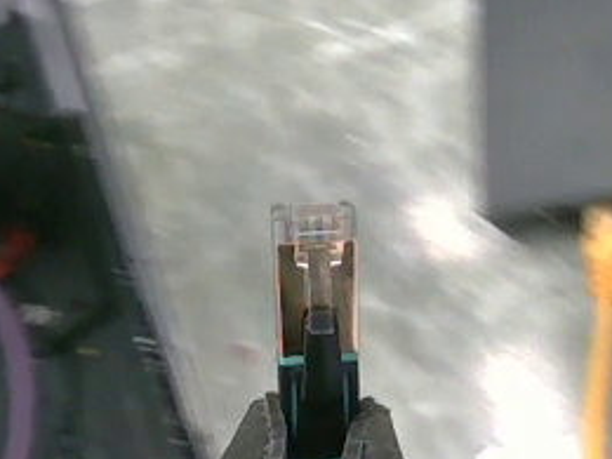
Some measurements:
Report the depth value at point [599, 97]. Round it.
I'd estimate 0.32m.
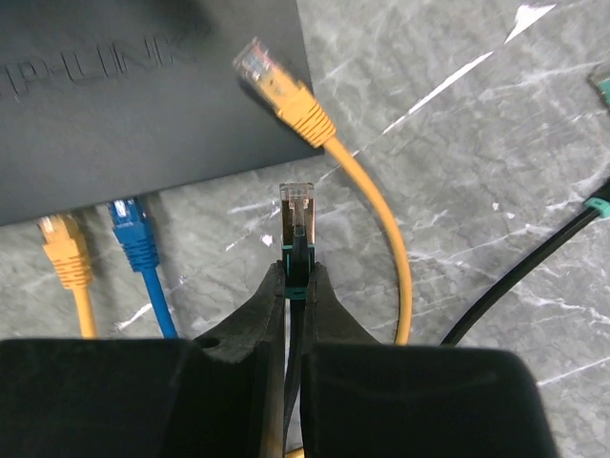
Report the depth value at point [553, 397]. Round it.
I'd estimate 0.24m.
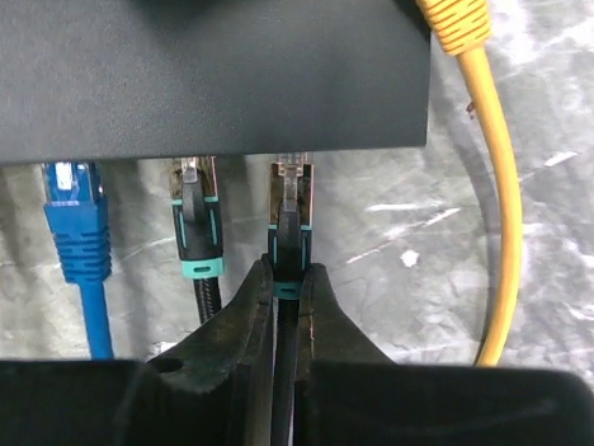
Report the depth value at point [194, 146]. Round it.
I'd estimate 0.11m.
